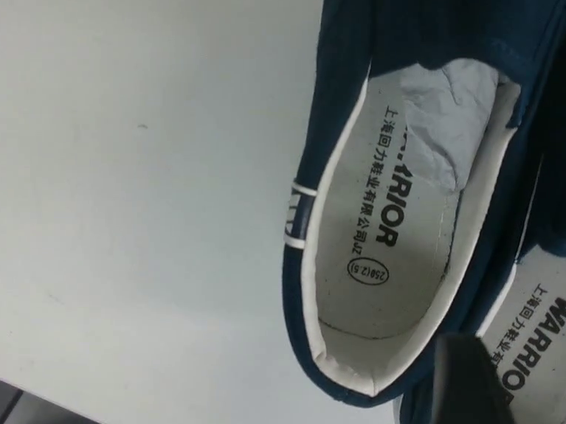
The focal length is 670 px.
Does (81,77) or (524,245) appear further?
(81,77)

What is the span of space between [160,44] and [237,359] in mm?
140

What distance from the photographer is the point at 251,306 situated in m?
0.296

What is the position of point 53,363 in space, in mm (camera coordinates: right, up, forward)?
(-108, -71, 321)

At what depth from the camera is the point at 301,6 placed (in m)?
0.260

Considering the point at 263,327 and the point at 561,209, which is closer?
the point at 561,209

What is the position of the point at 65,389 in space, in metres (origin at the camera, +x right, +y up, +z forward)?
(-0.103, -0.085, 0.324)

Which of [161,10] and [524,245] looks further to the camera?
[161,10]

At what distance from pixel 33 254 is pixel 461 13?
0.221m

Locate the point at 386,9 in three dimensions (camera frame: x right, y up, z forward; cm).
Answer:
(2.9, 5.8, 19.1)

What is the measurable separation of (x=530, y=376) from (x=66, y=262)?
0.202 meters

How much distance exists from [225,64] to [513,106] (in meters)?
0.126

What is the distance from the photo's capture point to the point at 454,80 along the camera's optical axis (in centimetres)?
19.7

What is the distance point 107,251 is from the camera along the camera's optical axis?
0.301 meters

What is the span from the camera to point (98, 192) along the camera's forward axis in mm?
295

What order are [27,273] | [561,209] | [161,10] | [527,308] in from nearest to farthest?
[561,209], [527,308], [161,10], [27,273]

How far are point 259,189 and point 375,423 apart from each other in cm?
11.9

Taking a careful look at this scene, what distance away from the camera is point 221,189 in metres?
0.284

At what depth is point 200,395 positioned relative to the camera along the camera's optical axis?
1.024 ft

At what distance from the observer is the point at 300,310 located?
0.213 metres

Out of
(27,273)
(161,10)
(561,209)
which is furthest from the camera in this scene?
(27,273)

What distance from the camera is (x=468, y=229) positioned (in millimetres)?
206

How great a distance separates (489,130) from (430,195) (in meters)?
0.040
